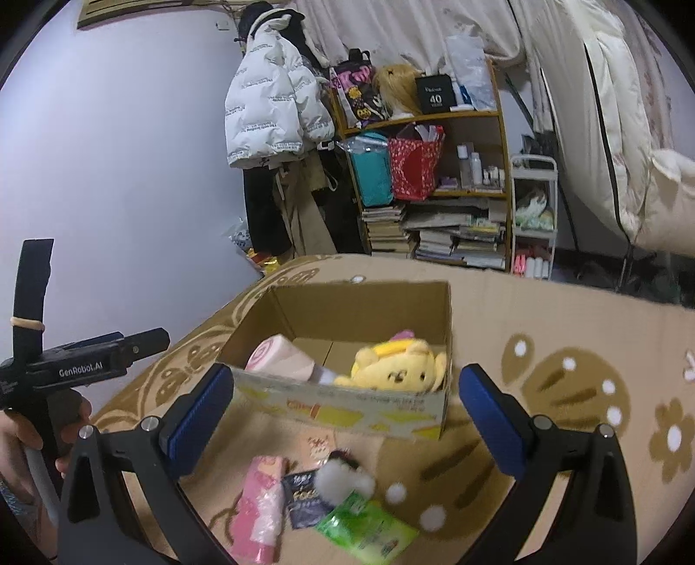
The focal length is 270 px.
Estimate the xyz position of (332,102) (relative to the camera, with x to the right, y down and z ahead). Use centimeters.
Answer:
(-5.7, -81.1, 96.5)

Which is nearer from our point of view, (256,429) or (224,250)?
(256,429)

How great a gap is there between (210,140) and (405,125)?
3.199 ft

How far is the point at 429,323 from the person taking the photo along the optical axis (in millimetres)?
328

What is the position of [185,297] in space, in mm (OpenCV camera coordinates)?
(-814, 44, 1187)

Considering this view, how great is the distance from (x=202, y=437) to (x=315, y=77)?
4.103 feet

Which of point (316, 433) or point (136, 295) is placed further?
point (136, 295)

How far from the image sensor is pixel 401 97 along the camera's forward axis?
0.891m

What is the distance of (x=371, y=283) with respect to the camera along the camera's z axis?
32.1cm

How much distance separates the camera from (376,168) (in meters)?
1.033

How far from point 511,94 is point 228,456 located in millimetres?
1498

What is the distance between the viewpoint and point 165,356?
0.504m

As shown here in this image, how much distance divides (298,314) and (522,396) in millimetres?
329

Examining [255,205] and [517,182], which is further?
[255,205]

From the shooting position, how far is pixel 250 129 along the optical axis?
831mm

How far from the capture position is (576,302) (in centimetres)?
34.3

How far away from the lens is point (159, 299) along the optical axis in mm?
1075
